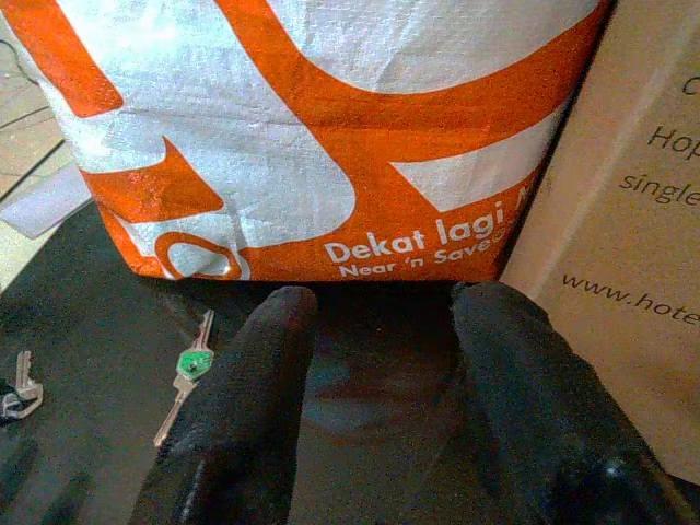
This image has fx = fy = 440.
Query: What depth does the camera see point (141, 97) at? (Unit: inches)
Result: 8.0 inches
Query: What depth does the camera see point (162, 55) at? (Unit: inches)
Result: 7.3 inches
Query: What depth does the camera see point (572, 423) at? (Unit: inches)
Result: 2.3 inches
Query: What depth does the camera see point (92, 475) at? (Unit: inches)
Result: 9.3 inches
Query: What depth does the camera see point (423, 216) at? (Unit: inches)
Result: 9.2 inches
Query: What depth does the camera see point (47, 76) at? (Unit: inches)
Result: 8.3 inches
